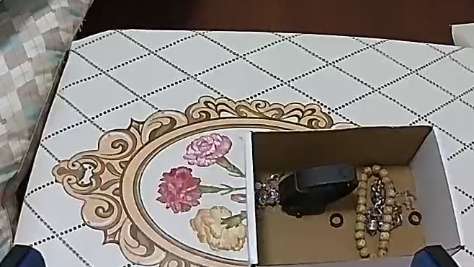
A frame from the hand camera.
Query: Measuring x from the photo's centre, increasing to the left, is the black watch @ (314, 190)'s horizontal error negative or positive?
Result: negative
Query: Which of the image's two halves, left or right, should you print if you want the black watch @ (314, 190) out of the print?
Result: left
